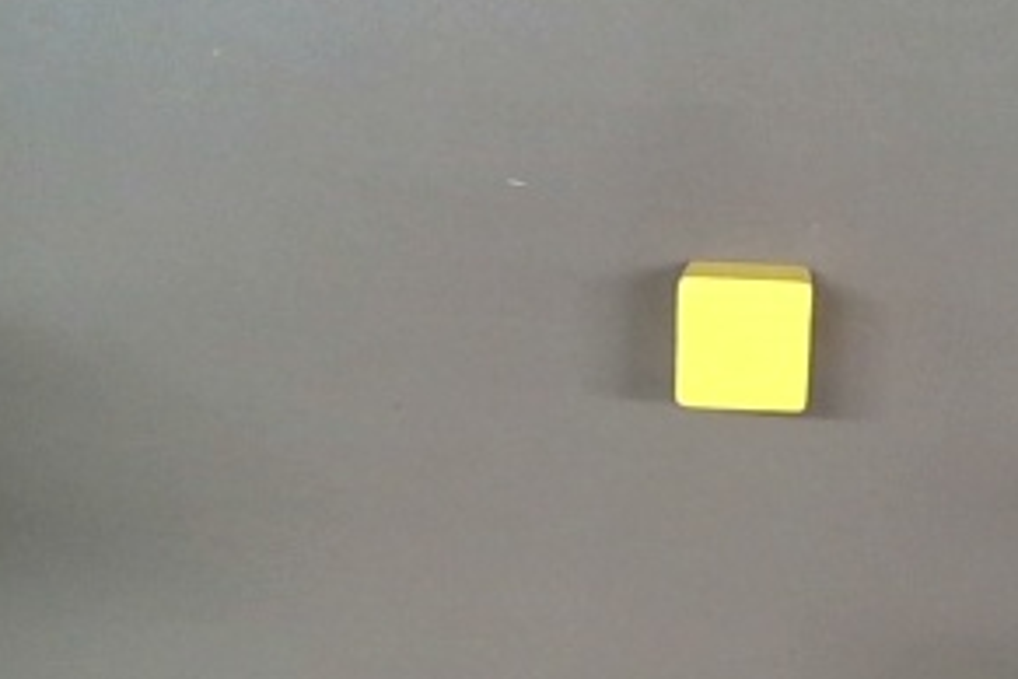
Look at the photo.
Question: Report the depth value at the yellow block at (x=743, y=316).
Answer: approximately 20.2in

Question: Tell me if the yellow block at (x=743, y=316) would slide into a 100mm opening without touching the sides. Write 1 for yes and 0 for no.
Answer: 1

